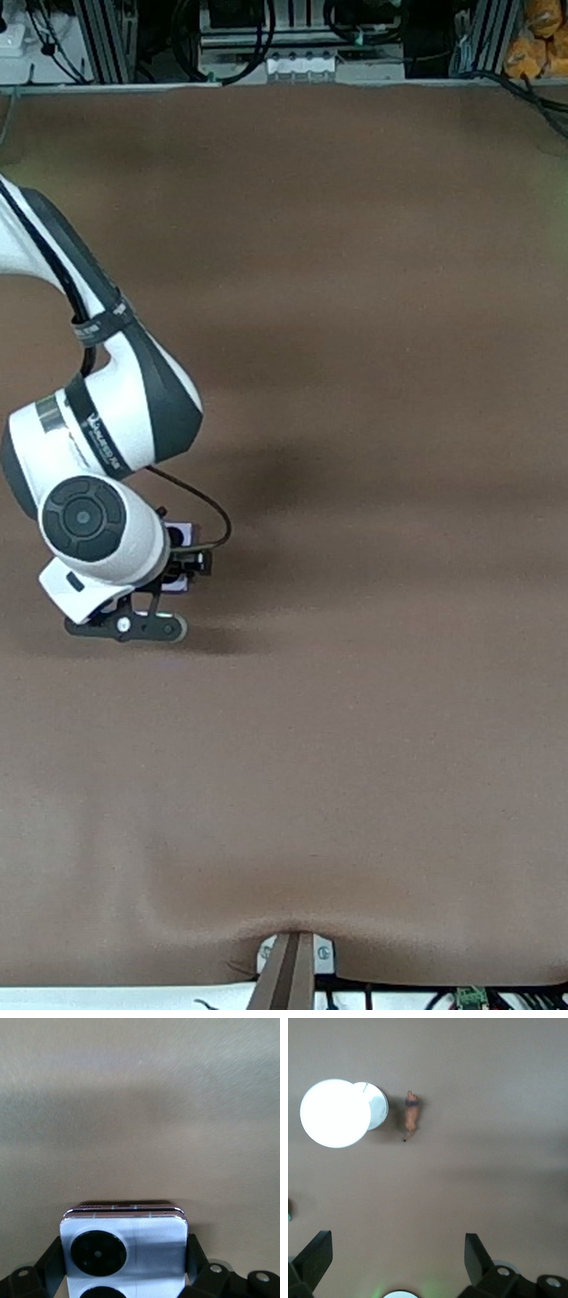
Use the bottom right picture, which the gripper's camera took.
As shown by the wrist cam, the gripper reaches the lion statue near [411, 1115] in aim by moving up.
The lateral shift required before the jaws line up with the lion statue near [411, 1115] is 6 mm to the right.
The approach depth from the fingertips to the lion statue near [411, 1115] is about 392 mm.
